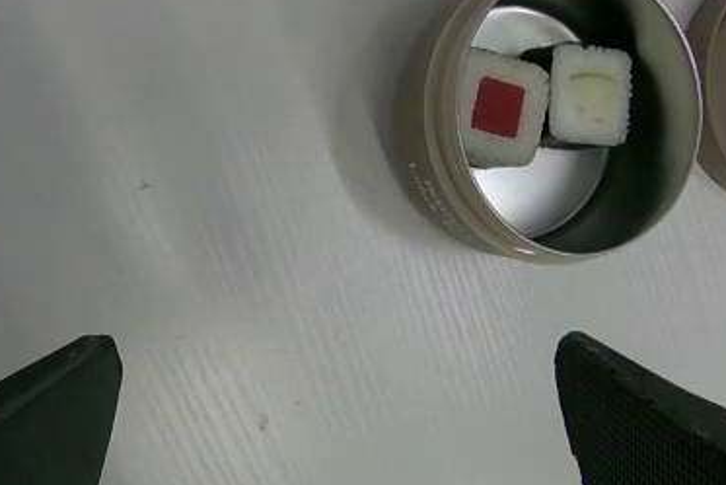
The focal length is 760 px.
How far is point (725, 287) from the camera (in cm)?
37.5
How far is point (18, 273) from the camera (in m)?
0.272
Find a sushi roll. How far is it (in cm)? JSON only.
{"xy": [503, 90], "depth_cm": 29.3}
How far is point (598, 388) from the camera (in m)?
0.124
